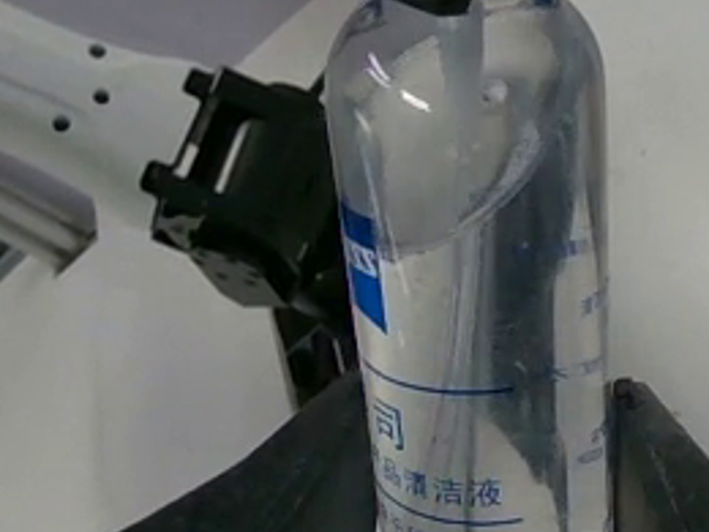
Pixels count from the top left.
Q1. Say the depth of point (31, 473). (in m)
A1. 0.749

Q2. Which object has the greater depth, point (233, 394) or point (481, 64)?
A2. point (233, 394)

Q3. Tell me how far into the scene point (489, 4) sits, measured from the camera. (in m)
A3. 0.111

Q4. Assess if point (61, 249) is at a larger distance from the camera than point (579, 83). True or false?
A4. True.

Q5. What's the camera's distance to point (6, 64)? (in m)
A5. 0.456

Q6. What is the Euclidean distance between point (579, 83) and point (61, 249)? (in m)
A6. 0.777

